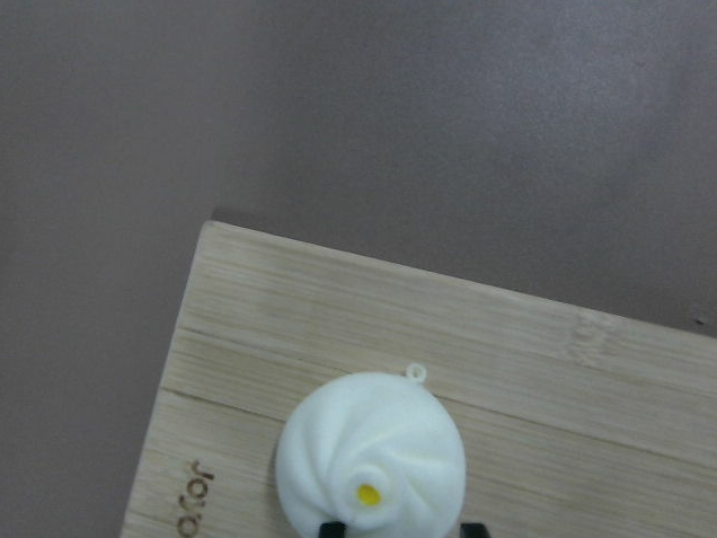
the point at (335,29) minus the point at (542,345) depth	33 mm
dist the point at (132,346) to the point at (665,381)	197 mm
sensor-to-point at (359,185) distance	206 mm
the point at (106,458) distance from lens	206 mm
